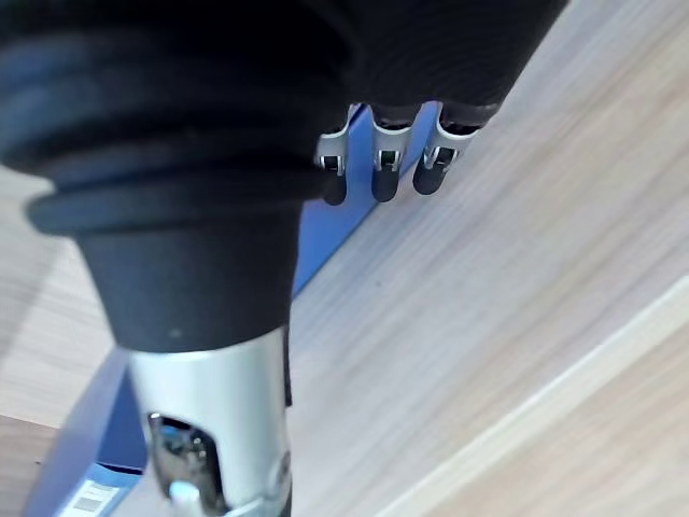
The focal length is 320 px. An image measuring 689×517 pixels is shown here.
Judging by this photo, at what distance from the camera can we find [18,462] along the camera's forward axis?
1.337ft

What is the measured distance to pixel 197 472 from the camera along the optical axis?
0.212 ft

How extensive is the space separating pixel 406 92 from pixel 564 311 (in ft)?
0.294

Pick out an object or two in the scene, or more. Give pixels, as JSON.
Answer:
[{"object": "blue folder", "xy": [334, 226]}]

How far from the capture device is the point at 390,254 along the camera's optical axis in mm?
188

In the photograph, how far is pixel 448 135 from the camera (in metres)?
0.135

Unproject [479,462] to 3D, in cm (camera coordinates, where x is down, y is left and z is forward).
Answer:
(7.2, -5.4, 12.1)

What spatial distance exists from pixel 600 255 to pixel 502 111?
10.1 cm

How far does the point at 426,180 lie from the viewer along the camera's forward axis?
0.158 meters

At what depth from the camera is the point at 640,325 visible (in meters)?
0.096

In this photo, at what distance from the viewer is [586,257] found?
4.38 inches

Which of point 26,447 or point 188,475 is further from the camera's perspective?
point 26,447

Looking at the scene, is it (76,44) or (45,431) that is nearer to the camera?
(76,44)

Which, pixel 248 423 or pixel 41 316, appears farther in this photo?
pixel 41 316

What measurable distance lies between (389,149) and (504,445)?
0.422ft

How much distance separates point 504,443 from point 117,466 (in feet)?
0.963

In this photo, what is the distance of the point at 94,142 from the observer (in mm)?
41

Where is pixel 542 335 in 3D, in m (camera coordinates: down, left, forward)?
(0.022, -0.072, 0.112)
